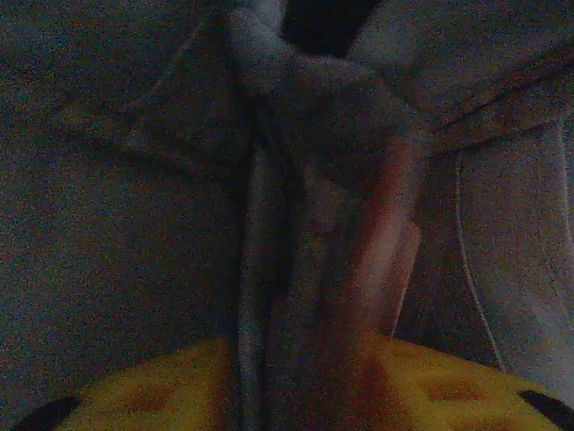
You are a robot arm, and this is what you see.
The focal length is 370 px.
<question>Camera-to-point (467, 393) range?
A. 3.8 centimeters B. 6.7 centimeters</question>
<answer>B.</answer>
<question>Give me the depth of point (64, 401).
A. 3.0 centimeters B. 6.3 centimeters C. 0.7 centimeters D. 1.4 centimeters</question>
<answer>B.</answer>
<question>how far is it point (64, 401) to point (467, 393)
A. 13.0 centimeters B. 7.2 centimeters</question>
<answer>B.</answer>
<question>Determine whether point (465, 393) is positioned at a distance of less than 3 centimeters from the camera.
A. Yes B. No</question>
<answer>B.</answer>
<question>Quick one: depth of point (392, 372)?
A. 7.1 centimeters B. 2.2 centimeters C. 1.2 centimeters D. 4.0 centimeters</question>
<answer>A.</answer>
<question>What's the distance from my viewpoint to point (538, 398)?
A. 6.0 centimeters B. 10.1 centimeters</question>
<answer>A.</answer>
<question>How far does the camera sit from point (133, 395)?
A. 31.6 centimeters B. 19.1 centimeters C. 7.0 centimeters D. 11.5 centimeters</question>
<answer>C.</answer>
